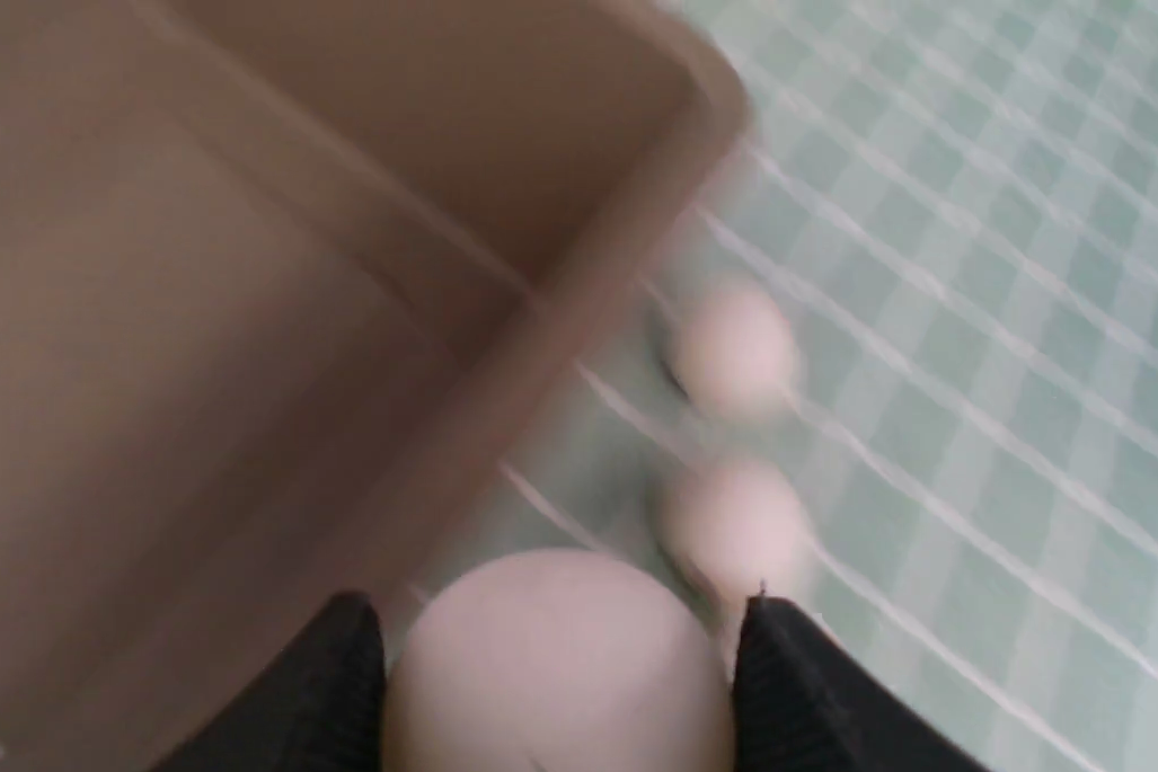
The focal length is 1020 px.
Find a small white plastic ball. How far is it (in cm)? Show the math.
Position in the image: (736, 353)
Edges: (701, 302), (773, 415)
Span in pixels = sqrt((773 - 701)^2 + (415 - 302)^2) = 134 px
Real span ≈ 4.5 cm
Distance = focal length * real span / span in pixels = 1020 * 4.5 / 134 = 34.3 cm
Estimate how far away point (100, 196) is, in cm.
29.3
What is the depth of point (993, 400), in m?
0.384
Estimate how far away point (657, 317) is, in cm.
34.9
